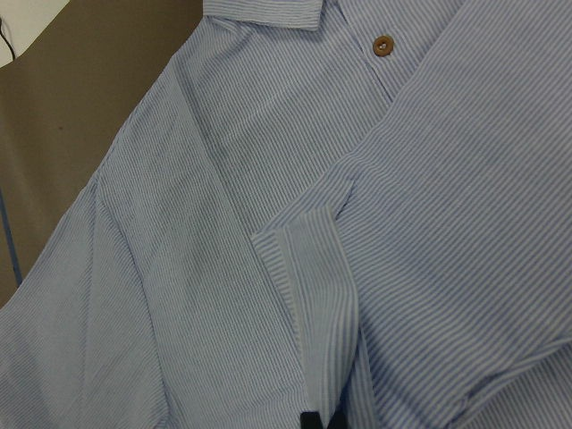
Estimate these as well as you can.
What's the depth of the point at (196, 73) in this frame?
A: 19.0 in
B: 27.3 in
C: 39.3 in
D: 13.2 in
D
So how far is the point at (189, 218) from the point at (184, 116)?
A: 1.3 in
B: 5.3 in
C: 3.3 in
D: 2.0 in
C
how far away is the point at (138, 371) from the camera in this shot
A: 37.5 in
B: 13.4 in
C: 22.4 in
B
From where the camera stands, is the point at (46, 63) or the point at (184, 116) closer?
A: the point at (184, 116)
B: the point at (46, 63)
A
